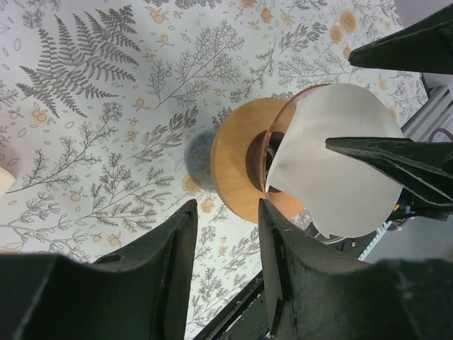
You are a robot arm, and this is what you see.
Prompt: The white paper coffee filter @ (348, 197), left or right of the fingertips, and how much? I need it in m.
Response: 0.080 right

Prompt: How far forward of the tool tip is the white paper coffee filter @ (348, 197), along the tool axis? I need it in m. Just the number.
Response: 0.023

